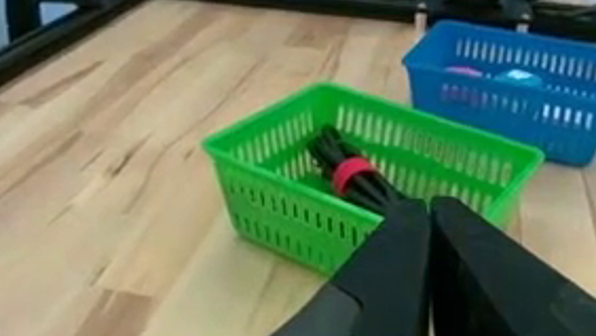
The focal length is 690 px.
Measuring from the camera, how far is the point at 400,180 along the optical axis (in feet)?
1.369

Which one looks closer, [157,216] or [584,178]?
[157,216]

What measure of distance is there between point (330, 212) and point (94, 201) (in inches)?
6.64

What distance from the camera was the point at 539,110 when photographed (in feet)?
1.475

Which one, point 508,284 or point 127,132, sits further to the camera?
point 127,132

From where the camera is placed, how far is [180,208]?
420 mm

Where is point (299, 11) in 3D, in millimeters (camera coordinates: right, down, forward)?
(2, -176, 762)

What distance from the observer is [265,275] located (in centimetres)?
36.5

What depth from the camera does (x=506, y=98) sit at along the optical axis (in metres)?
0.455

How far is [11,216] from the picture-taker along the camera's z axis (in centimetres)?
41.2

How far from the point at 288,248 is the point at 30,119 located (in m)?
0.254

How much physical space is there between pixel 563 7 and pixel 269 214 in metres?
0.533

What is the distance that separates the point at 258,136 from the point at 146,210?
0.081 metres

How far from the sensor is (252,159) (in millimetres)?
399

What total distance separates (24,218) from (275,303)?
0.161 metres

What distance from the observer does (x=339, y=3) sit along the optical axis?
29.71 inches

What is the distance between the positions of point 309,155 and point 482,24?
14.16 inches

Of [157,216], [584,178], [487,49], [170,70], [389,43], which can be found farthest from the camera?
[389,43]

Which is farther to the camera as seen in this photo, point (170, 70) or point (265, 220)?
point (170, 70)

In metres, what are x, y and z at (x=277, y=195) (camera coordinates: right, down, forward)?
(-0.009, 0.013, 0.346)

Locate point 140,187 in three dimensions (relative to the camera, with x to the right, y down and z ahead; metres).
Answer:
(-0.096, 0.011, 0.439)

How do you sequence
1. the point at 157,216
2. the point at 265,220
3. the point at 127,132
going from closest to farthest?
the point at 265,220, the point at 157,216, the point at 127,132

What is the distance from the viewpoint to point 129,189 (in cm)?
43.7
